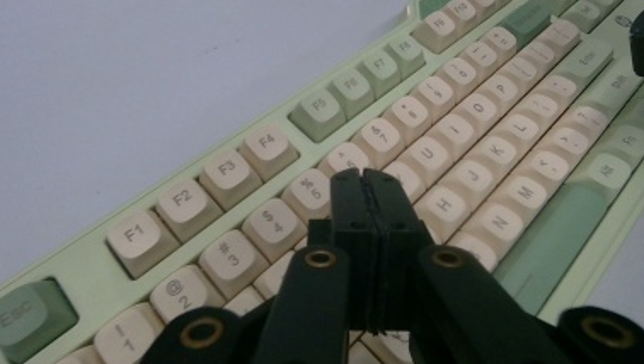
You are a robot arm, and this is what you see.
Estimate the distance from the camera to the surface at <140, 155>.
A. 0.09m B. 0.19m
-> B. 0.19m
Estimate the distance from the camera to the surface at <457, 230>.
A. 0.22m B. 0.14m
-> B. 0.14m
Estimate the distance from the camera to the surface at <280, 181>.
A. 0.09m B. 0.23m C. 0.15m
-> C. 0.15m
Estimate the distance from the camera to the surface at <319, 281>.
A. 0.06m B. 0.04m
-> A. 0.06m
Estimate the distance from the camera to the surface at <297, 43>.
A. 0.11m B. 0.24m
-> B. 0.24m
Estimate the distance from the camera to the surface at <379, 300>.
A. 0.08m B. 0.04m C. 0.02m
-> A. 0.08m
I want to know how far the surface at <629, 293> is from the camera.
A. 0.73m B. 0.33m C. 0.15m D. 1.60m
-> C. 0.15m
